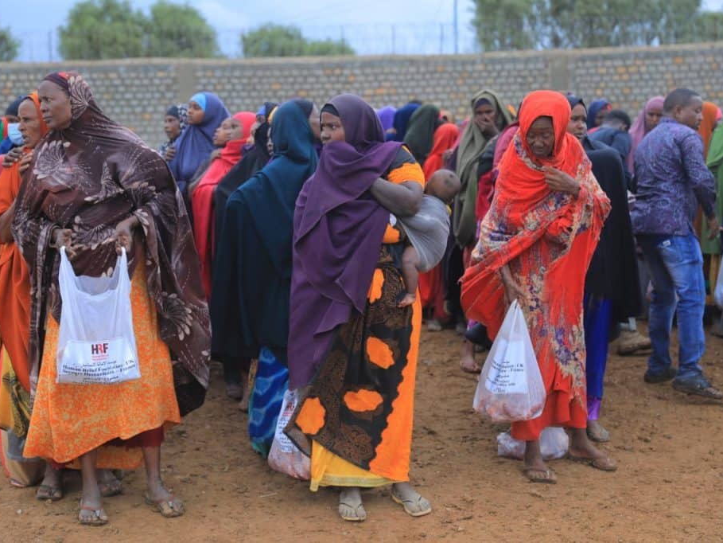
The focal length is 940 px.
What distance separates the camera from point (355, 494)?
453 centimetres

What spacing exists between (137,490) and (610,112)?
211 inches

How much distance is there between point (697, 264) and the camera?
6.21 metres

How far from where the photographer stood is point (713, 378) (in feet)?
22.4

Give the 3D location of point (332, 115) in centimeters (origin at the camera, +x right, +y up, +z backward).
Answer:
(-14, 72, -434)

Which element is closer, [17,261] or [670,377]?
[17,261]

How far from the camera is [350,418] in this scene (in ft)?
14.6

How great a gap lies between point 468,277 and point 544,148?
832 millimetres

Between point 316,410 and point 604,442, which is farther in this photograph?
point 604,442

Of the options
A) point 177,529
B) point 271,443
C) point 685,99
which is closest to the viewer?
point 177,529

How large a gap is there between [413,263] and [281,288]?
99 centimetres

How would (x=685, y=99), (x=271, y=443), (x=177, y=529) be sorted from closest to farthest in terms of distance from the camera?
(x=177, y=529) < (x=271, y=443) < (x=685, y=99)

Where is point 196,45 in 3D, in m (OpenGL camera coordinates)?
(-5.64, 7.72, -32.10)

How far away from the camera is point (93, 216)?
4.38 metres

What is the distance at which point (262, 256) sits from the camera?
5170 mm

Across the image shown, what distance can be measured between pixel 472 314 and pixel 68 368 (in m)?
2.20

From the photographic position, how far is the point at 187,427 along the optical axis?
5.92 m

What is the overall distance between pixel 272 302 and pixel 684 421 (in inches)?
110

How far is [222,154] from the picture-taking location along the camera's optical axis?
6.58m

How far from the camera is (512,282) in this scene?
4.87 m

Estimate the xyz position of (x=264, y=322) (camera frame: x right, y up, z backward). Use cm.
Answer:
(-53, -28, -512)

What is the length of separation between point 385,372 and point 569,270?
46.5 inches

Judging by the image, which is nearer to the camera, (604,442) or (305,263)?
(305,263)
